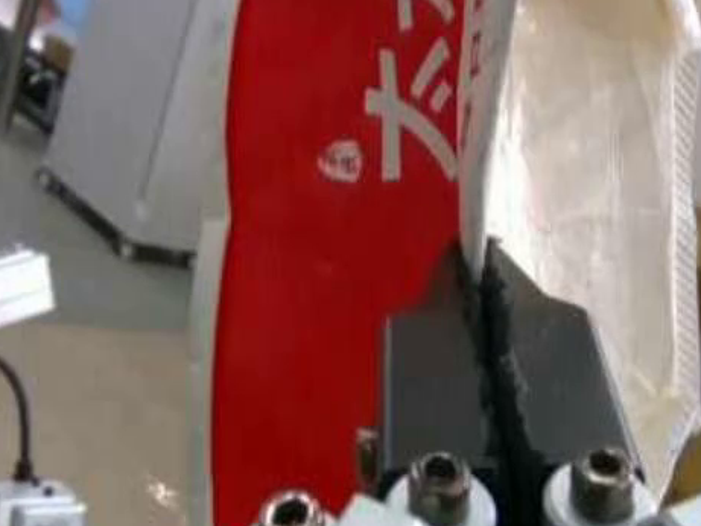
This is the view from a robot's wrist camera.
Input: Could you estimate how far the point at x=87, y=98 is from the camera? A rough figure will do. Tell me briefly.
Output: Seen from the camera, the point at x=87, y=98 lies at a depth of 262 cm.
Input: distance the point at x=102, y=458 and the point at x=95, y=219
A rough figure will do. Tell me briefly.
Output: A string stretched from the point at x=102, y=458 to the point at x=95, y=219 would measure 135 cm.
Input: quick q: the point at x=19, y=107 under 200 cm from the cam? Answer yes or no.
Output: no
